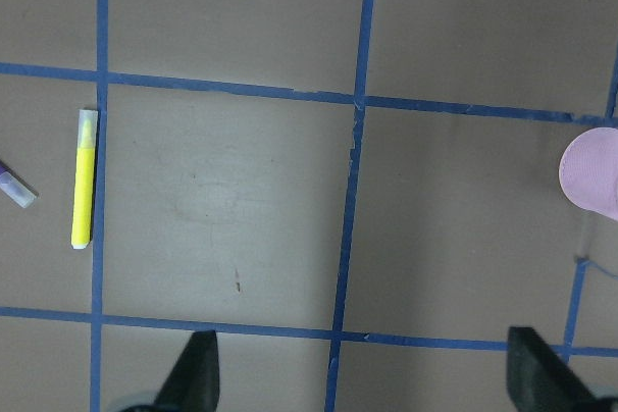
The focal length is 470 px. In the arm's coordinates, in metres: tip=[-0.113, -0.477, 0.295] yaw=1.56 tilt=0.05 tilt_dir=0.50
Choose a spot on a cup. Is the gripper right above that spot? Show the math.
Cup: at (606, 179)
Where the gripper would land: (327, 180)
Offset right in the picture ≈ 0.224 m
Offset up in the picture ≈ 0.012 m
Picture right, in the arm's axes = (cos(yaw), sin(yaw)) = (cos(1.56), sin(1.56)) = (0.011, 1.000)
Picture up, in the arm's axes = (-sin(yaw), cos(yaw)) = (-1.000, 0.011)
Move = offset right × picture right + offset up × picture up = 0.224 × (0.011, 1.000) + 0.012 × (-1.000, 0.011) = (-0.010, 0.224) m
Goal = tip + move = (-0.113, -0.477) + (-0.010, 0.224) = (-0.123, -0.253) m
Distance to move = √((-0.010)² + 0.224²) = 0.224 m
Lined up (within 0.02 m)? 0.224 ≥ 0.02, so no
